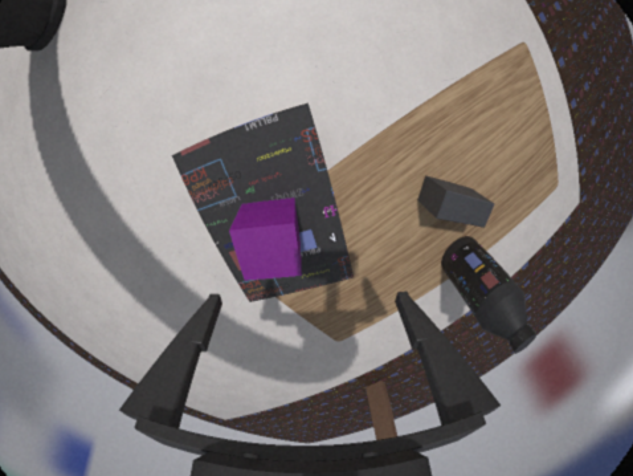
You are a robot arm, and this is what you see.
> If I'm looking through this camera, how far away is the block at [454, 202]?
roughly 19.9 cm
> If I'm looking through this camera, how far away is the book at [264, 175]?
roughly 20.8 cm
> If I'm looking through this camera, how far away is the bottle at [489, 292]?
roughly 20.4 cm
> If I'm looking through this camera, how far away is the spot at pixel [172, 324]?
roughly 32.8 cm
> If I'm looking through this camera, how far away is the spot at pixel [564, 224]?
roughly 140.0 cm
